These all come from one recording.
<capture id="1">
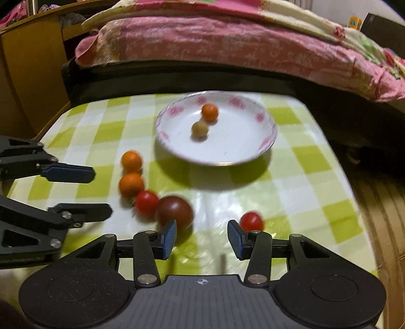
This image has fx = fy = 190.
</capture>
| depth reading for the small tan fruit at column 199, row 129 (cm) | 27.9 |
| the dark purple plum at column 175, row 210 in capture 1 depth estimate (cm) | 18.4 |
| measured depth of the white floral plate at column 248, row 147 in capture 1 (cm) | 27.4 |
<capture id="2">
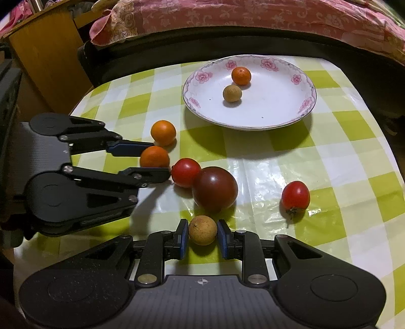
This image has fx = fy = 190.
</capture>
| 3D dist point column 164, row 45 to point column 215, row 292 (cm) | 41.9 |
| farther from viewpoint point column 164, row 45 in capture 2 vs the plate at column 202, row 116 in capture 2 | point column 164, row 45 in capture 2 |
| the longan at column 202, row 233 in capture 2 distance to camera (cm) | 14.0 |
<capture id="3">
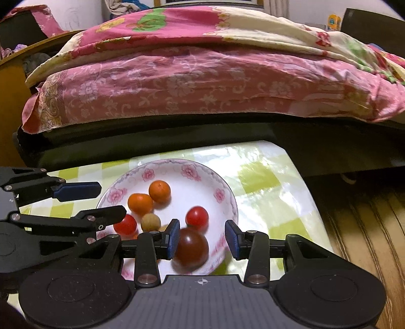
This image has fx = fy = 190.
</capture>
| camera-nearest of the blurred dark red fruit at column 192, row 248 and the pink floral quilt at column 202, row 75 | blurred dark red fruit |
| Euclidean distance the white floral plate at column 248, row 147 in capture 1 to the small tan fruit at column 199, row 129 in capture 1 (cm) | 7.8 |
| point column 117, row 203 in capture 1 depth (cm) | 22.4 |
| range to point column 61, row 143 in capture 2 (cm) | 12.6 |
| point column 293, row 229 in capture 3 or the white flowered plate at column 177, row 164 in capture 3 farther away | white flowered plate at column 177, row 164 in capture 3 |
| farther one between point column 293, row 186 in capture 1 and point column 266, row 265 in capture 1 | point column 293, row 186 in capture 1 |
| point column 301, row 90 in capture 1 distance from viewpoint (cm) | 36.2 |
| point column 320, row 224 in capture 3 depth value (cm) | 21.5 |
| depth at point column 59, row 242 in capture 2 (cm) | 19.0 |
